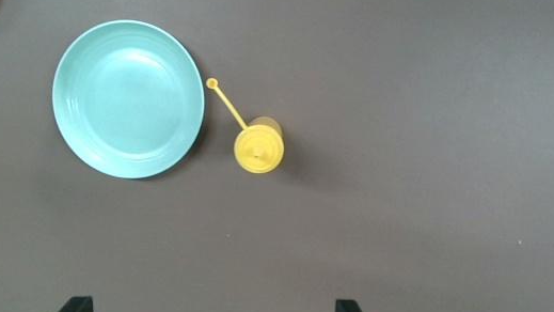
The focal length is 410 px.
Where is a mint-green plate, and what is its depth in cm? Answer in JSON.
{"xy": [127, 86], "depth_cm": 53.8}
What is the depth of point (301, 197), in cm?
54.5
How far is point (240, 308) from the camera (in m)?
0.58
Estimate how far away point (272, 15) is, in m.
0.52
